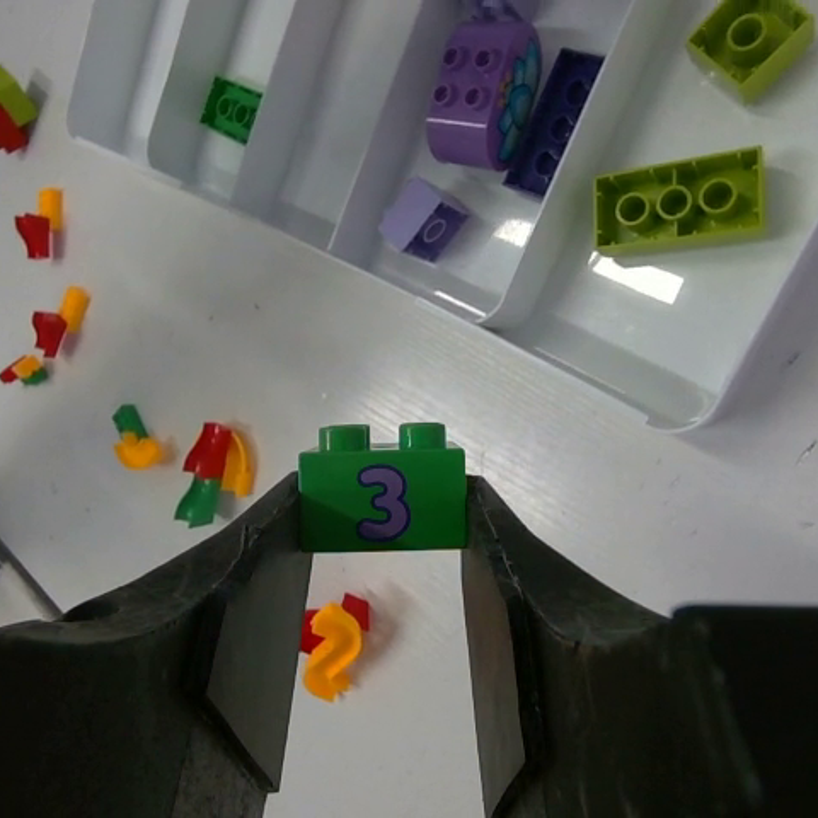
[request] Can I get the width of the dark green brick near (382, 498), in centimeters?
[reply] 2.1 centimeters.
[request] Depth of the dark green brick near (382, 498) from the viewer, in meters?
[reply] 0.135 meters.
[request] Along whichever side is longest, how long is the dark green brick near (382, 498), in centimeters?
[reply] 3.4 centimeters.
